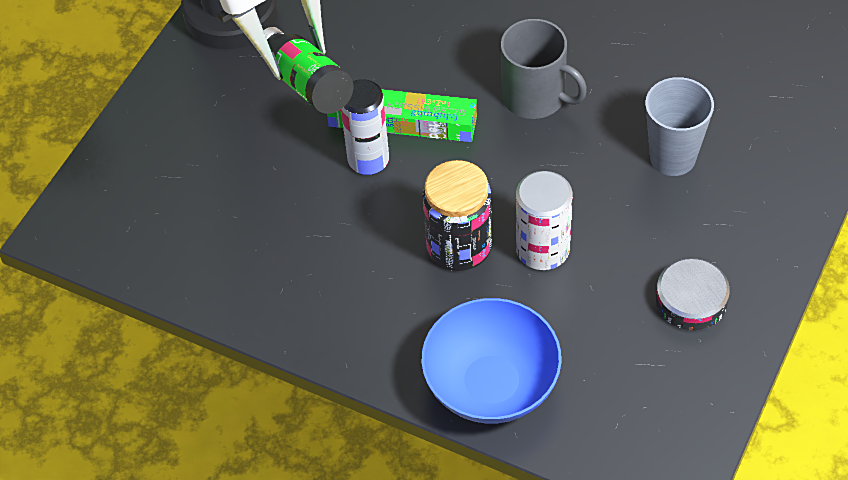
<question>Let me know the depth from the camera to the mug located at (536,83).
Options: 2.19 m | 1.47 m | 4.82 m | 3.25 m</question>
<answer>2.19 m</answer>
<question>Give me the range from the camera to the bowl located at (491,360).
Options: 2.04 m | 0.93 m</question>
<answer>2.04 m</answer>
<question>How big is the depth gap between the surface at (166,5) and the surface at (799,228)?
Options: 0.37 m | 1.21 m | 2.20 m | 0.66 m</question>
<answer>1.21 m</answer>
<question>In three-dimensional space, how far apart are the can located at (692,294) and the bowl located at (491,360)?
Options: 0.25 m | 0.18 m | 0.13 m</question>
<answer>0.25 m</answer>
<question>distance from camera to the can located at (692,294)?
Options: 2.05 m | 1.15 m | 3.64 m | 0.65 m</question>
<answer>2.05 m</answer>
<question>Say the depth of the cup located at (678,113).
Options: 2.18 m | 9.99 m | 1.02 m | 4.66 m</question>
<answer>2.18 m</answer>
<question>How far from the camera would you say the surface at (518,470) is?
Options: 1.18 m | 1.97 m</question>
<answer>1.97 m</answer>
